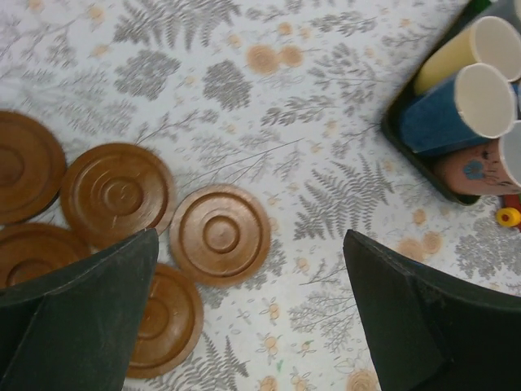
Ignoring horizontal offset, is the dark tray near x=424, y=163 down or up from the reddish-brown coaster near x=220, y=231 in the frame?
up
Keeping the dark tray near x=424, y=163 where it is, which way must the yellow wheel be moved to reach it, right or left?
left
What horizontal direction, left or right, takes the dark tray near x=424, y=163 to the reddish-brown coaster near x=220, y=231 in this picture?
left
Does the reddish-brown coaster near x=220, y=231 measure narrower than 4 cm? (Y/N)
N
